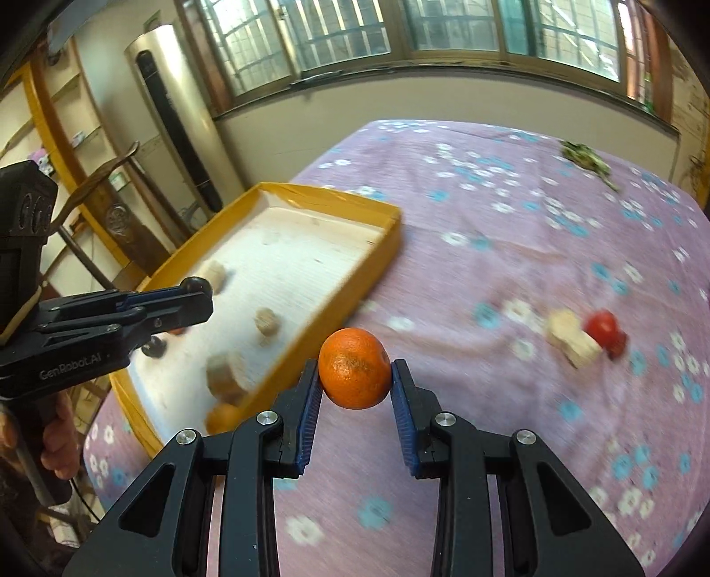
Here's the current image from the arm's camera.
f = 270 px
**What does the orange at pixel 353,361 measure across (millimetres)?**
29 millimetres

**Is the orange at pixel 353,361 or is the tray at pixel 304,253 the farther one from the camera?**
the tray

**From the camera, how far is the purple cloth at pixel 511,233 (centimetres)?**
25.4 centimetres

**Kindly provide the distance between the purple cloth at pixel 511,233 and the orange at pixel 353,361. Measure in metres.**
0.246 metres

